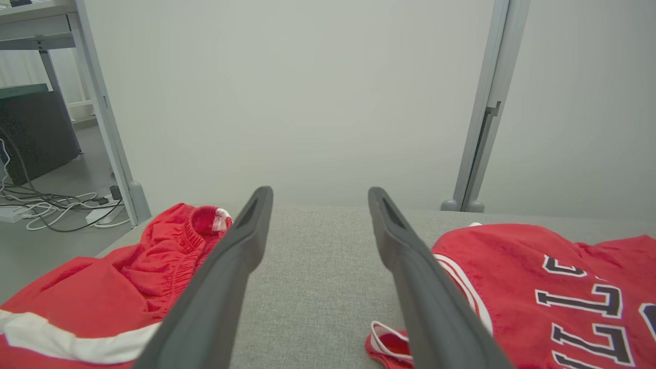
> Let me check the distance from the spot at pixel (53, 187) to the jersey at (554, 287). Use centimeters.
198.9 centimetres
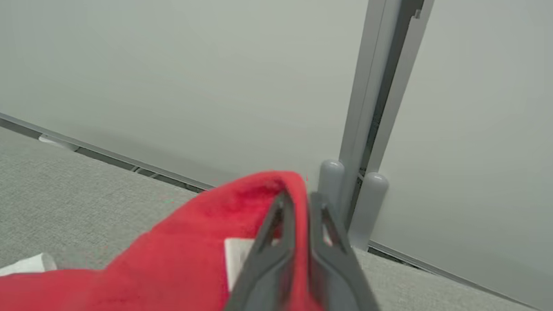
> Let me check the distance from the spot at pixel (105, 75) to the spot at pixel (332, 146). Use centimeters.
43.3 centimetres
